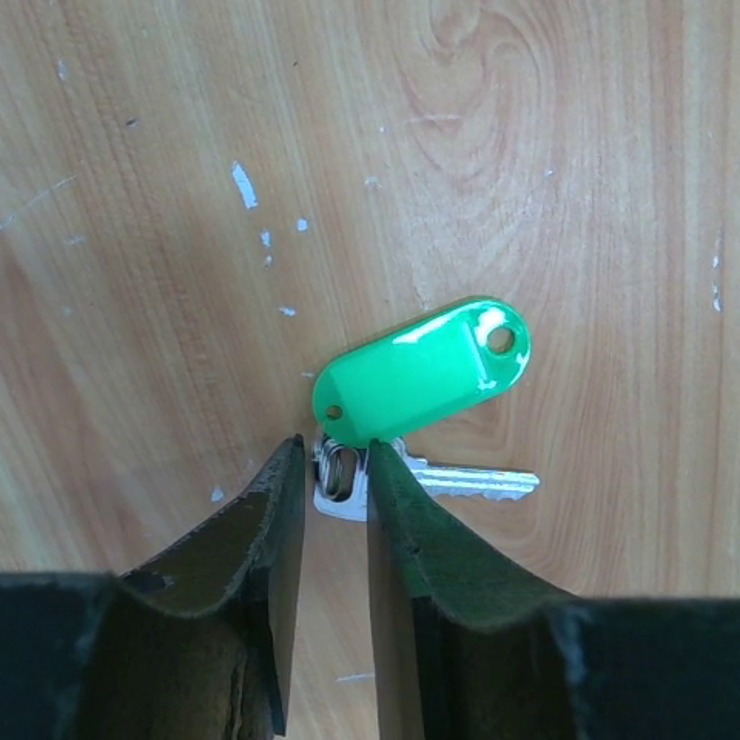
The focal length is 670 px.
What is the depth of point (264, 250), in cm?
13.4
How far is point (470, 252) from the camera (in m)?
0.14
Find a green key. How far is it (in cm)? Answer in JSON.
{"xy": [450, 361], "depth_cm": 14.2}
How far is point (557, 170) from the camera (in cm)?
13.2
